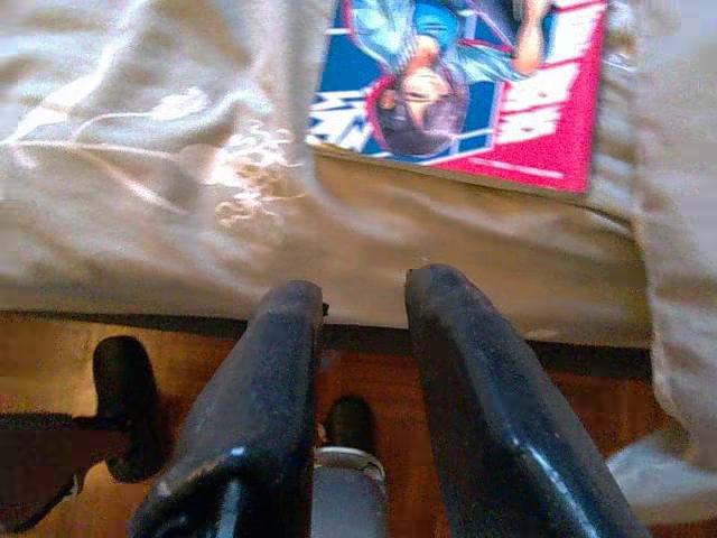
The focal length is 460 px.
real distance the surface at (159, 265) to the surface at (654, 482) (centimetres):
29.2
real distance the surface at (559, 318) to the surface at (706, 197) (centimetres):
9.8
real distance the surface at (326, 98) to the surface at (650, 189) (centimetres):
17.1
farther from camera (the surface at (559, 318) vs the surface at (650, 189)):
surface at (559, 318)
